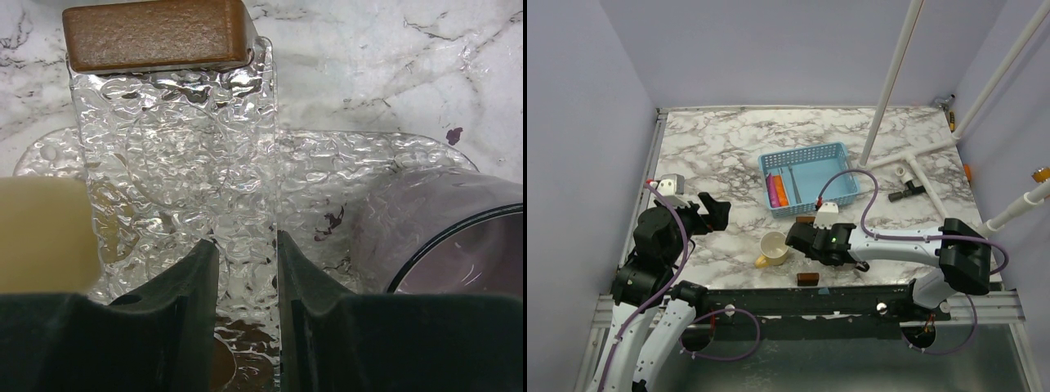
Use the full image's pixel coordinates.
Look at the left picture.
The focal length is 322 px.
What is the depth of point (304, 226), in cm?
19.1
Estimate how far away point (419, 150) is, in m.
0.17
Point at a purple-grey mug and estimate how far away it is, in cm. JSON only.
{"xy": [458, 245], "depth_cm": 18.0}
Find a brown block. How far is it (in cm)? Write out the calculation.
Location: (155, 32)
Opposite edges: (65, 40), (255, 32)
Size in the image = √((255 − 65)² + (40 − 32)²) = 190 px
Real size ≈ 6.0 cm
Depth = focal length × real size / size in the image = 322 × 6.0 / 190 = 10.2 cm
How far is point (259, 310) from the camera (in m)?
0.13
